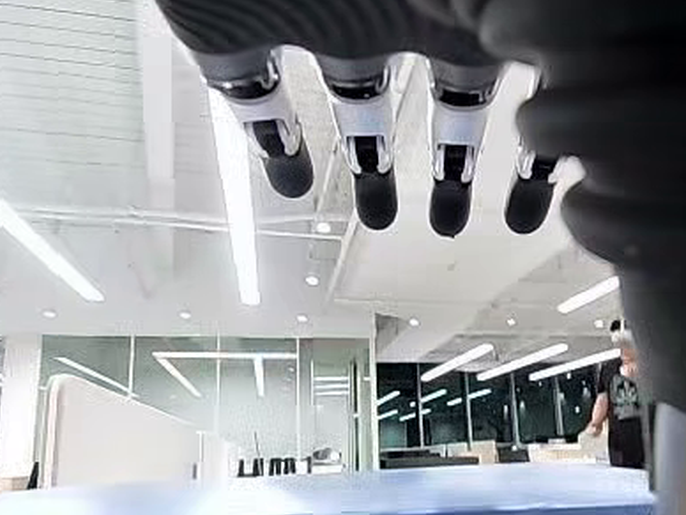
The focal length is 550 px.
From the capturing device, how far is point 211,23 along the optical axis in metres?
0.09

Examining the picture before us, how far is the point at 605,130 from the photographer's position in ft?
0.18

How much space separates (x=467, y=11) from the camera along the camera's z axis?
6.5cm

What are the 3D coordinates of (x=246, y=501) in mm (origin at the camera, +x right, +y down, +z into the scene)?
(-28, 71, 155)

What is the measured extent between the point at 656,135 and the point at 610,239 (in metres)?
0.01

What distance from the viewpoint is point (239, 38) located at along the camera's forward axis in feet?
0.30

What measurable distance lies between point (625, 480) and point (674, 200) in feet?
0.51

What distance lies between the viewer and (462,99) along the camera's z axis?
0.15m

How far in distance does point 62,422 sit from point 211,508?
59.6cm

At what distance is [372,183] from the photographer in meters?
0.19

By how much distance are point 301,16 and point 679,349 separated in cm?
6.8

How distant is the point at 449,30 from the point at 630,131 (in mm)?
41

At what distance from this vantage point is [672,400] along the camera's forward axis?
0.202 ft

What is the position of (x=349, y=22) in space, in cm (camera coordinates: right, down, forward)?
(0.1, -3.3, 8.7)

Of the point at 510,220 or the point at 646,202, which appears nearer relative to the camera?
the point at 646,202

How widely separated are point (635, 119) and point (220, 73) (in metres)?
0.08

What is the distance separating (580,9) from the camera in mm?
54

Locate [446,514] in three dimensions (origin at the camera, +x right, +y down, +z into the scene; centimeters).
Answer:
(2.6, 6.4, 12.9)

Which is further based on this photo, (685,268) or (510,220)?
(510,220)

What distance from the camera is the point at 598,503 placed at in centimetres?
12.4
